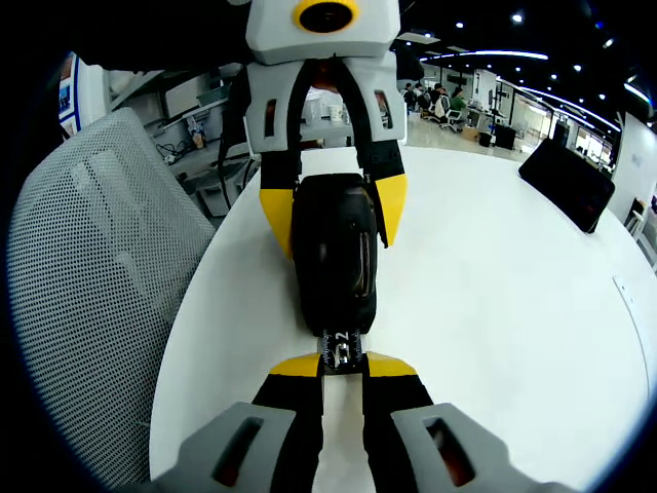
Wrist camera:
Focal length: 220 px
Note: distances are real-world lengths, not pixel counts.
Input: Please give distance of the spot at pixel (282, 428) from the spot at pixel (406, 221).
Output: 22.0 cm
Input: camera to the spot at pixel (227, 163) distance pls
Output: 134.0 cm
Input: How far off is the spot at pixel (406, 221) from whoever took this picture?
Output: 22.8 cm
